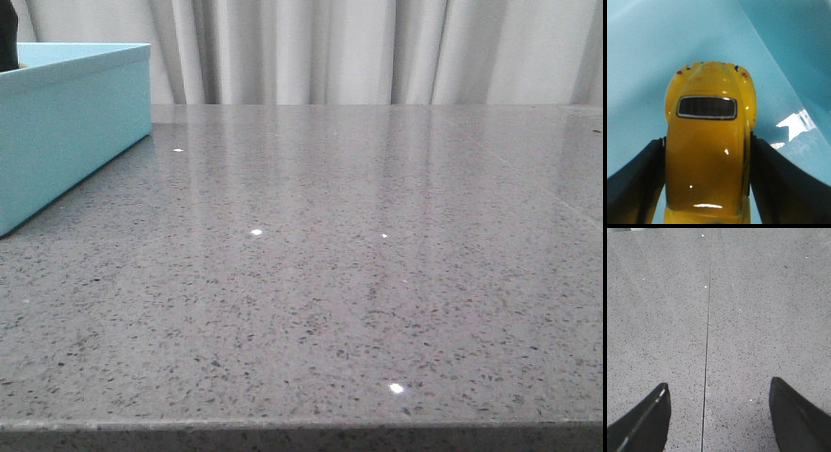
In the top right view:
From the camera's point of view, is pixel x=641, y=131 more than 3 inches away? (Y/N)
Y.

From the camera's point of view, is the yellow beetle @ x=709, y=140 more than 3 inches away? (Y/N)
Y.

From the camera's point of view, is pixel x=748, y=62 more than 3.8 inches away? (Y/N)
Y.

